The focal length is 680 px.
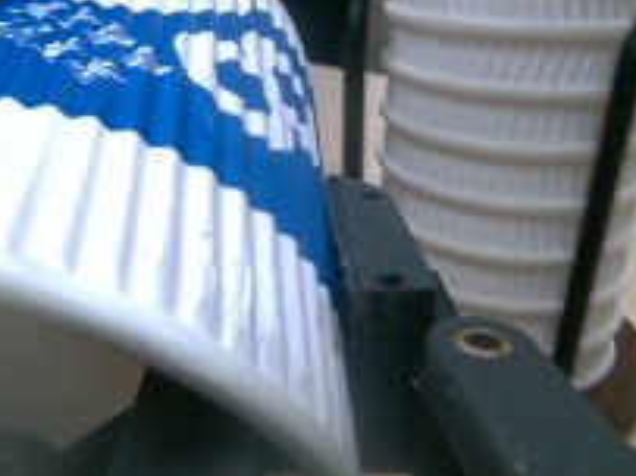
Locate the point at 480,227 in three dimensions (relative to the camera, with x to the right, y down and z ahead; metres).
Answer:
(0.043, -0.003, 0.187)

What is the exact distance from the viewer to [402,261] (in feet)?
0.282

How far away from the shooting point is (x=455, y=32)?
0.171m

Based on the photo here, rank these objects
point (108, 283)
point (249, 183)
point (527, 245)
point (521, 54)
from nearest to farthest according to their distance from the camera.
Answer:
point (108, 283) < point (249, 183) < point (521, 54) < point (527, 245)

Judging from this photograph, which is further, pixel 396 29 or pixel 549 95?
pixel 396 29

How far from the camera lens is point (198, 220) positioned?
0.220 feet

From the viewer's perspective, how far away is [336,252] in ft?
0.294

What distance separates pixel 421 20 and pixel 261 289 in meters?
0.128

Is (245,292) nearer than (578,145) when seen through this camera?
Yes

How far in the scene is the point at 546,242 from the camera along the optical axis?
18.6cm

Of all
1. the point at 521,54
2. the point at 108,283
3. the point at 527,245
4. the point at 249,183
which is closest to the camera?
the point at 108,283

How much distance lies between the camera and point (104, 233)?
59mm

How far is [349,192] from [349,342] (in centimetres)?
3.0

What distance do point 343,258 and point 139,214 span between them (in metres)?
0.032

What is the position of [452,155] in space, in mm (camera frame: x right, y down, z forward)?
(35, -22, 184)

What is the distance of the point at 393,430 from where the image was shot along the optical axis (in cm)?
7.9

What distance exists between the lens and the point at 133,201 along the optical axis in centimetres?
6.4

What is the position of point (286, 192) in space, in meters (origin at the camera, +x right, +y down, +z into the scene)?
(-0.004, -0.006, 0.083)

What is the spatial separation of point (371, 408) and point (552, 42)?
11.7cm

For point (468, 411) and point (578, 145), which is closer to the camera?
point (468, 411)

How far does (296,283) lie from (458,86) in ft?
0.379

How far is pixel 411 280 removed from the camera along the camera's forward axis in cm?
8.2
